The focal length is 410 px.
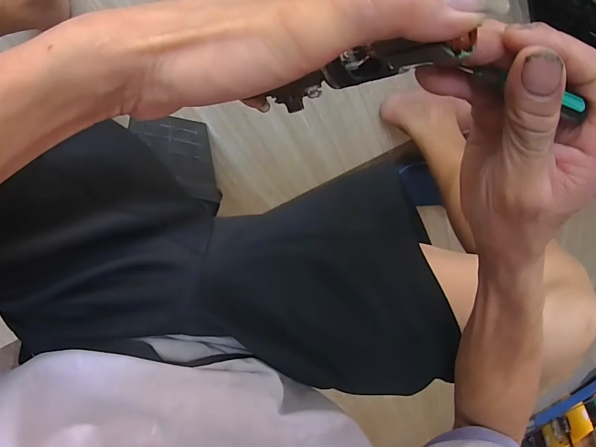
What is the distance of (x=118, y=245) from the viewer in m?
0.311

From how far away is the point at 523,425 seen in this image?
0.976ft

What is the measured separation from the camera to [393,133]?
700 mm

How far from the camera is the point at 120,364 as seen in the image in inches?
10.71

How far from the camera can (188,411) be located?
0.932ft

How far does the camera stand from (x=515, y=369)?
0.860 ft

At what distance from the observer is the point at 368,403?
1521 mm

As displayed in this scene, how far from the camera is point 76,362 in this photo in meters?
0.244

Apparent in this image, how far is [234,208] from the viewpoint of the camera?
0.704m
